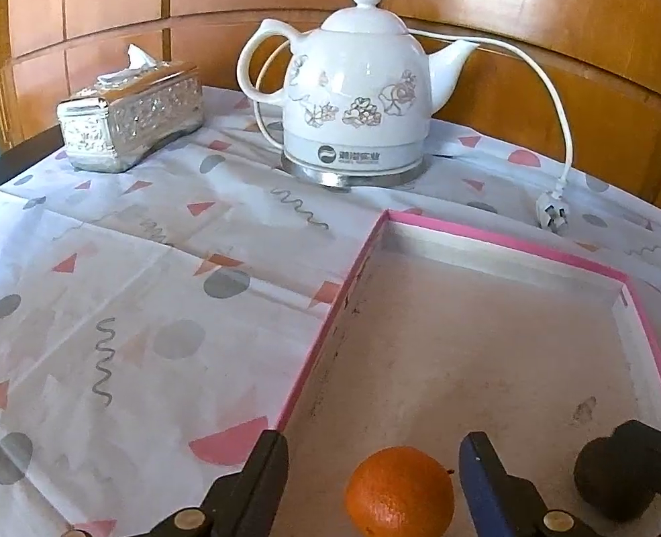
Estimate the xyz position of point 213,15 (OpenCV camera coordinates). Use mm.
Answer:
(-187, -395, 533)

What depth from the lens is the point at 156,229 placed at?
313 mm

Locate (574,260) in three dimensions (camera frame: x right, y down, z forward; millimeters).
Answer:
(167, -10, 249)

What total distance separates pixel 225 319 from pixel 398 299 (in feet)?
0.335

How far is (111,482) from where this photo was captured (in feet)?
0.467

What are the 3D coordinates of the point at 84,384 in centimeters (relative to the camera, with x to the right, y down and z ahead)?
(-13.3, 5.6, 18.5)

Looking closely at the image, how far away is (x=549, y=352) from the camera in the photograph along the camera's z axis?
211mm

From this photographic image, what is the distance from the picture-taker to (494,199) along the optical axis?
374 mm

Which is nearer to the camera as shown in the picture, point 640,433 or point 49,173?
point 640,433

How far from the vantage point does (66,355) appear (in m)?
0.201

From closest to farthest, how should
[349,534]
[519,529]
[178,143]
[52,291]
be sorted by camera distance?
[519,529]
[349,534]
[52,291]
[178,143]

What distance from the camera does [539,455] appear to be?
15.7cm

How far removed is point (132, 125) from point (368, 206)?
0.292 meters

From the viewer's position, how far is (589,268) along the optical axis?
0.245 meters

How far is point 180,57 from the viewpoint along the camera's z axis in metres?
0.597

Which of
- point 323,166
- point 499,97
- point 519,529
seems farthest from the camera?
point 499,97

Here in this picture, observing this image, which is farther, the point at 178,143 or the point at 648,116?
the point at 178,143

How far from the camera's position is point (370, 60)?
32.0 centimetres

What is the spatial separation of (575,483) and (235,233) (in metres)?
0.271

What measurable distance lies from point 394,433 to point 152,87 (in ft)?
1.471

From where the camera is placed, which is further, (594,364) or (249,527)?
(594,364)

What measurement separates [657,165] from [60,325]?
593 mm

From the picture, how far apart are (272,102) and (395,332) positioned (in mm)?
276
